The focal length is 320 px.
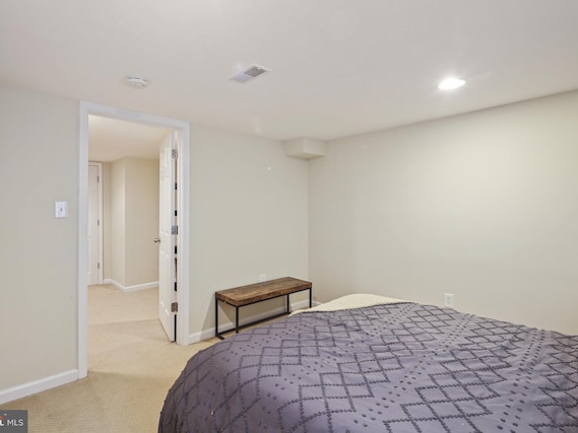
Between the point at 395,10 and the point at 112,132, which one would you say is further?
the point at 112,132

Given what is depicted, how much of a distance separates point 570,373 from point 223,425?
4.79 ft

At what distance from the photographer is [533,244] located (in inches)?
99.4

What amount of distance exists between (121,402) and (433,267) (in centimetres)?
282

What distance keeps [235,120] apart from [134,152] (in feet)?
8.35

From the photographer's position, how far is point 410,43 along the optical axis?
163cm

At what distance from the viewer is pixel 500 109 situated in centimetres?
266

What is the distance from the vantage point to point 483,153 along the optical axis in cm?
276

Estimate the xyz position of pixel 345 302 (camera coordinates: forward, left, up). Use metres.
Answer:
(2.40, -0.43, -0.65)

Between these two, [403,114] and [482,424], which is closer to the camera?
[482,424]

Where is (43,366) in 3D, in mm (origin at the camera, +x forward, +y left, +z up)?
(2290, 1800, -1100)

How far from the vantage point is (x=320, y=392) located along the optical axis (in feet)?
3.98

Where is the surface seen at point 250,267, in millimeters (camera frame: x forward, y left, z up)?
(3626, 443, -580)

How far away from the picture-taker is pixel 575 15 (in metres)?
1.43

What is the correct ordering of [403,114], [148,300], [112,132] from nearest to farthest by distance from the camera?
[403,114] < [112,132] < [148,300]

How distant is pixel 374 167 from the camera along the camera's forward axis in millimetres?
3521

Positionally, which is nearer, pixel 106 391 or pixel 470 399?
pixel 470 399

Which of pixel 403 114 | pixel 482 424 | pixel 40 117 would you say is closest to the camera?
pixel 482 424

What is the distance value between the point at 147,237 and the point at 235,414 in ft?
15.0

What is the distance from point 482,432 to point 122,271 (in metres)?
5.24

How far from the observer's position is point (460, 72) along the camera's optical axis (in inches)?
78.7

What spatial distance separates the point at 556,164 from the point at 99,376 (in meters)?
3.87

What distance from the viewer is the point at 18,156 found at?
218 centimetres
